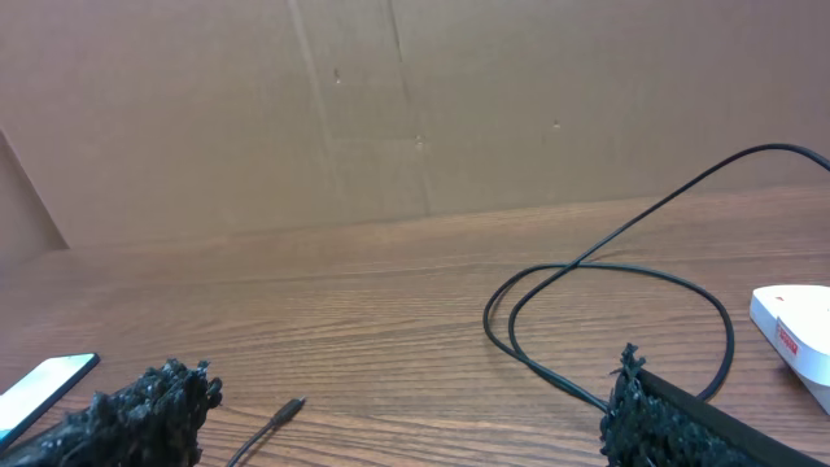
Prompt: How far ahead, along the approach direction, is the white plug from the gripper fingers? Round it.
Response: Estimated 18cm.

Prompt: How far left/right must the TCP travel to sit in line with the white plug? Round it.
Response: About 28cm right, I think.

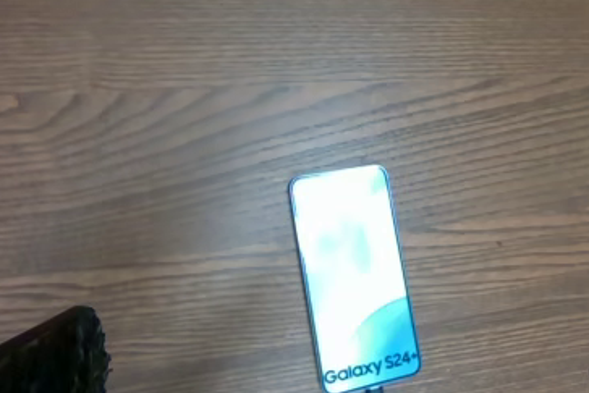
Prompt: How far ahead, along the approach direction, is the phone from the gripper fingers? Round it.
Response: Estimated 25cm.

Prompt: How far left/right must the TCP travel to sit in line with the phone? Round it.
Response: About 1cm left, I think.

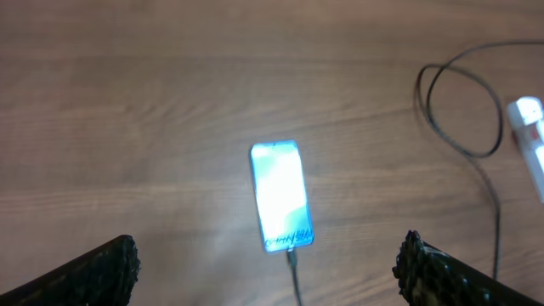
Prompt: How far ahead, along the approach direction, is the phone from the gripper fingers? Round it.
Response: Estimated 29cm.

